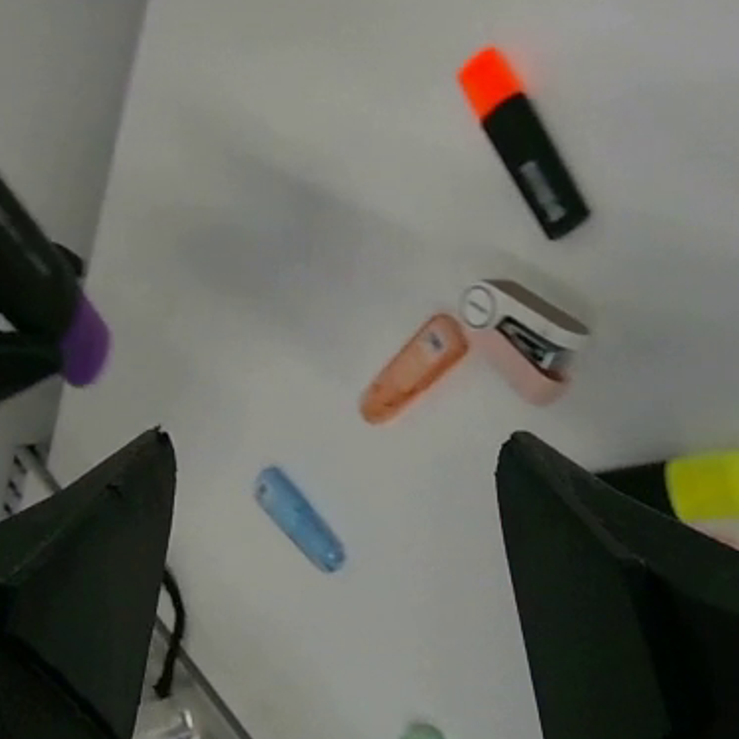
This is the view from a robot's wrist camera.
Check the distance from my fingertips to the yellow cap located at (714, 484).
about 23.2 cm
